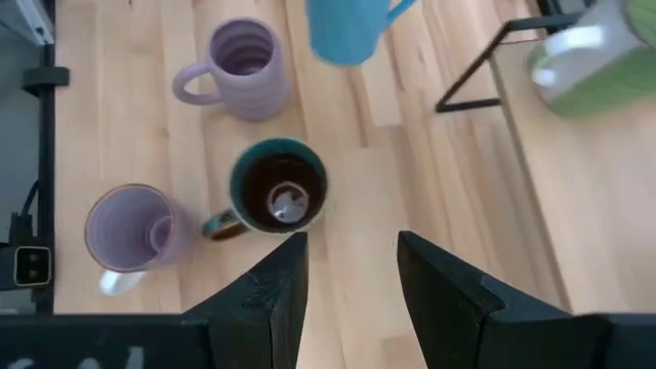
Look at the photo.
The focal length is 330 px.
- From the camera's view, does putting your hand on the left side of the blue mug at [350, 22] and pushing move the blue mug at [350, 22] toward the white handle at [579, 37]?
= yes
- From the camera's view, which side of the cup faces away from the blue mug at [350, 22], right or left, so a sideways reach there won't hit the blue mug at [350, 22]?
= left
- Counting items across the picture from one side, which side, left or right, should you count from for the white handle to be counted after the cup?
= left
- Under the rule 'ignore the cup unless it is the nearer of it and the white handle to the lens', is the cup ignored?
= yes
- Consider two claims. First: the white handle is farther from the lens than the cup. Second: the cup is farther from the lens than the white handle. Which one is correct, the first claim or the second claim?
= the second claim
